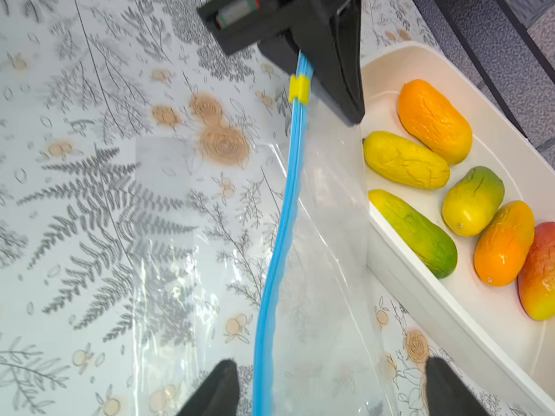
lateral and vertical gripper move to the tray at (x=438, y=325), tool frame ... right: 0.096 meters / down: 0.140 meters
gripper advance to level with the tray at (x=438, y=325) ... 0.147 meters
